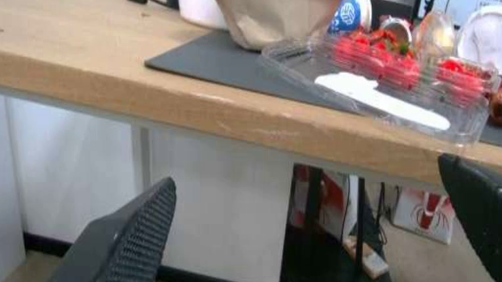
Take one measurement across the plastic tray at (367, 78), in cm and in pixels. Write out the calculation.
Physical size ≈ 19.6 cm
Edge pixels: (265, 48), (487, 115)
Size in pixels = √((487 - 265)² + (115 - 48)²) = 232 px
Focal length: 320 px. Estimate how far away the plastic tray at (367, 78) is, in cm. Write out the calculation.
Distance from the camera = focal length × physical size / size in pixels = 320 × 19.6 / 232 = 27.0 cm
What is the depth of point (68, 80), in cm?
23.8
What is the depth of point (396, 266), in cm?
138.8
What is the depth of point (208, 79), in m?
0.263
